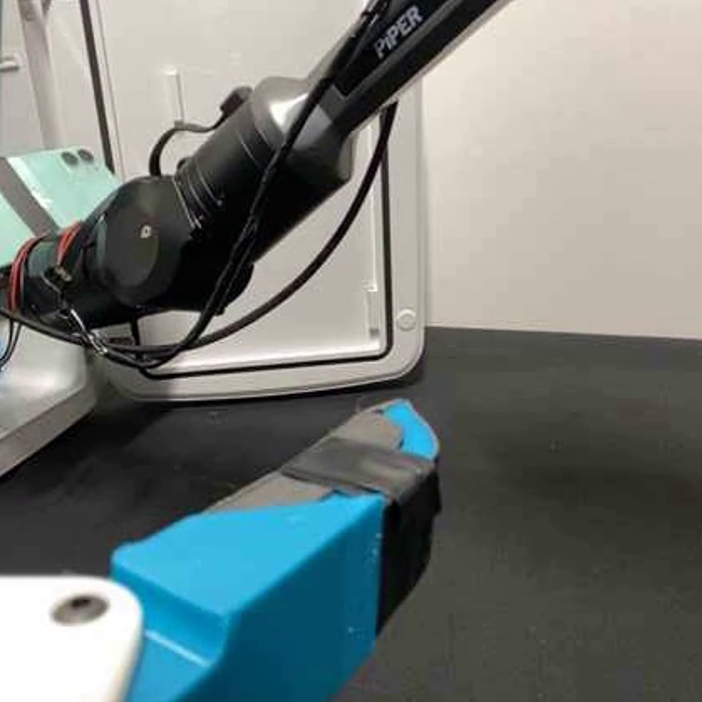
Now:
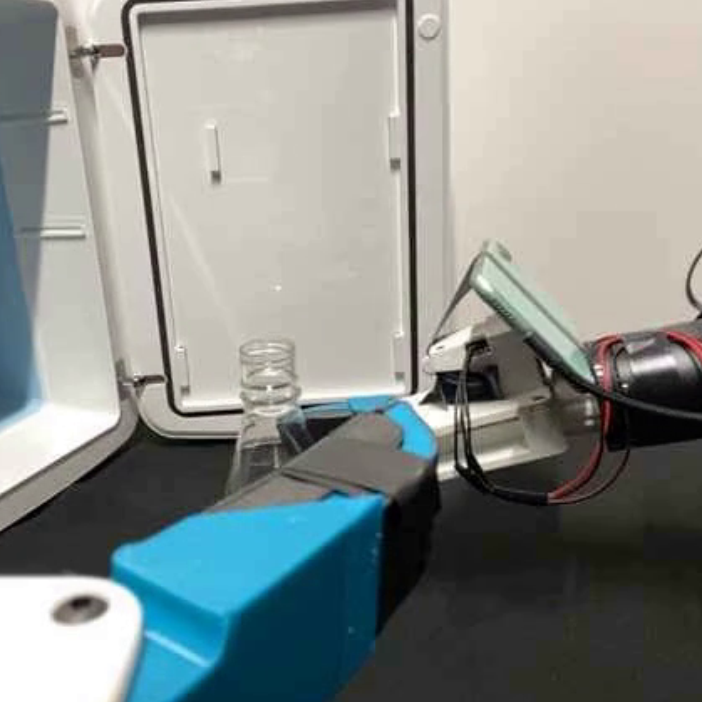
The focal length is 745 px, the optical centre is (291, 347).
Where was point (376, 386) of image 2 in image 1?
[350, 343]
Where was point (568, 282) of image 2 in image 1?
[541, 235]
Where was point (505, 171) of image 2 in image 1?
[477, 121]
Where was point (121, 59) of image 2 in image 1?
[74, 0]
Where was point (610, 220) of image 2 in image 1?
[583, 170]
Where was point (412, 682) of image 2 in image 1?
[394, 638]
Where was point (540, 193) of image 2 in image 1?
[513, 144]
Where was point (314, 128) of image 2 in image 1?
[281, 73]
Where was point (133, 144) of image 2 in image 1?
[90, 92]
